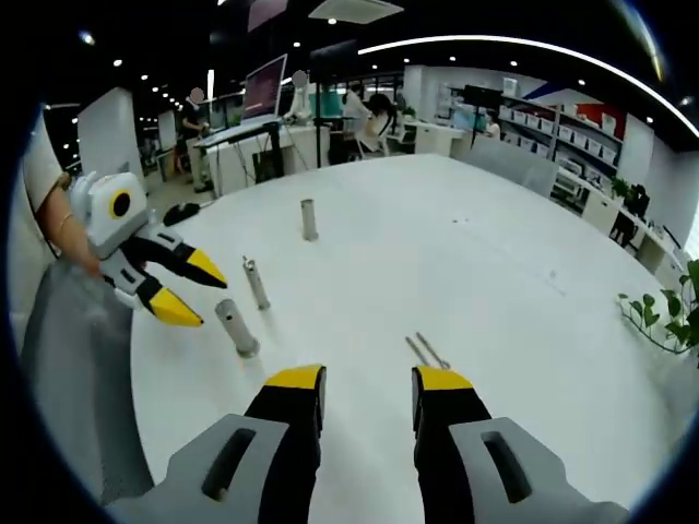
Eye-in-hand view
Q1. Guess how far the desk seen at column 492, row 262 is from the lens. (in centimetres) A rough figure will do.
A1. I'd say 33 cm.

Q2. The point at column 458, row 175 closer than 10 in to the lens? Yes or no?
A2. no

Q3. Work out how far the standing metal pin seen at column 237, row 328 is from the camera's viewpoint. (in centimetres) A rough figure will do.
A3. 18 cm or so.

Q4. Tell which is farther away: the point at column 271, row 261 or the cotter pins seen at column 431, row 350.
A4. The point at column 271, row 261.

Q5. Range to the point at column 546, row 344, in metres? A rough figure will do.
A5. I'd estimate 0.20 m.

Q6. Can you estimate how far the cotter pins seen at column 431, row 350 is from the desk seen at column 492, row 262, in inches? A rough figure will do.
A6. That's roughly 8 in.

